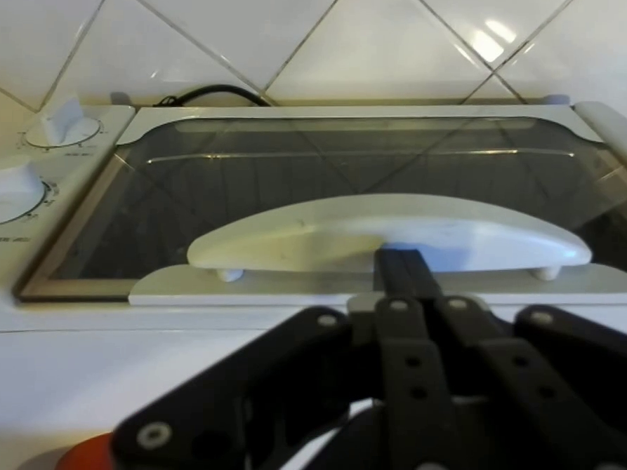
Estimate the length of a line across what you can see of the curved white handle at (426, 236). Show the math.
Physical size ≈ 13.8 cm
Edge pixels: (199, 237), (576, 236)
Size in pixels = √((576 - 199)² + (237 - 236)²) = 377 px
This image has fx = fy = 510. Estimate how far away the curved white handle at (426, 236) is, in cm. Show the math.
Distance = focal length · physical size / size in pixels = 510 · 13.8 / 377 = 18.7 cm
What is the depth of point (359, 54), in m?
0.338
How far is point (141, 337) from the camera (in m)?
0.201
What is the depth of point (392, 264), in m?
0.156
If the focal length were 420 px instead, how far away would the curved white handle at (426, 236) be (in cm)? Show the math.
Distance = focal length · physical size / size in pixels = 420 · 13.8 / 377 = 15.4 cm
